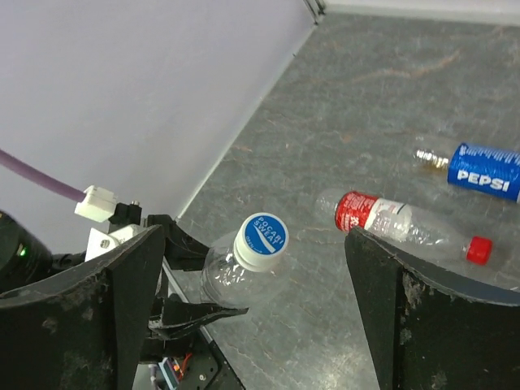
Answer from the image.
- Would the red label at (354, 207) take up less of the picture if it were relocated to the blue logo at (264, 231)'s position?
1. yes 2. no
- 2
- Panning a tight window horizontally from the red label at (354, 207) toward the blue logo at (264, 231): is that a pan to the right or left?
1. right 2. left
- 2
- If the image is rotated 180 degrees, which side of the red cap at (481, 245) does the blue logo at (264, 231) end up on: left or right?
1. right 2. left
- 1
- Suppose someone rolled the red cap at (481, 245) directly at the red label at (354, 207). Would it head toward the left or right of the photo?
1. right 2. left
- 2
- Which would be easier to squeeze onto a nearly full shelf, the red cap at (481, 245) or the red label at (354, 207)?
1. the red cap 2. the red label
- 1
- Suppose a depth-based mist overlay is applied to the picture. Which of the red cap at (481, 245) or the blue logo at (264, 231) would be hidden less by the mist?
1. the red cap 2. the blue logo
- 2
